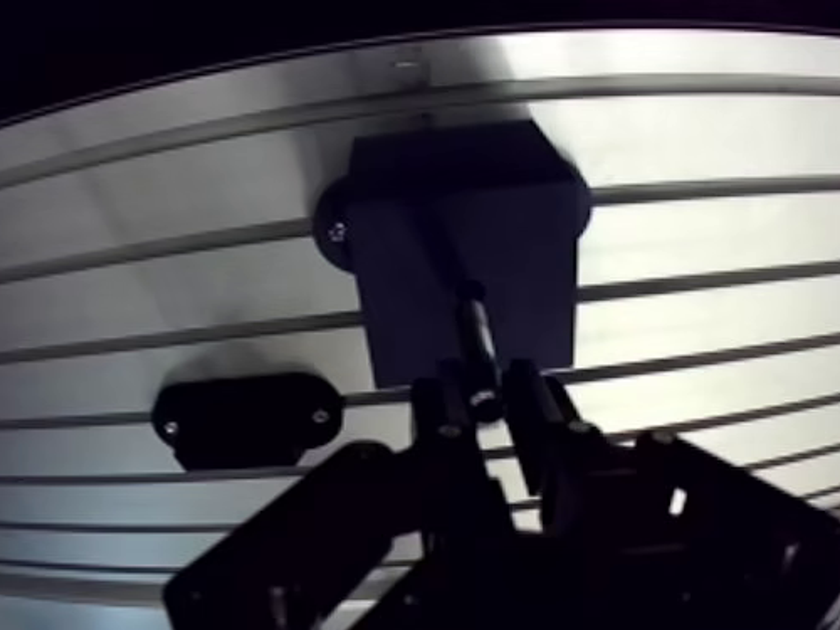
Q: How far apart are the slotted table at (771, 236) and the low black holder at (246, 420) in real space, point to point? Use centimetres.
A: Approx. 28.2 cm.
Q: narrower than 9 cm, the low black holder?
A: Yep.
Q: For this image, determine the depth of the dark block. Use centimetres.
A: Approx. 19.8 cm.
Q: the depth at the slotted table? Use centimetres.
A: Approx. 27.2 cm.
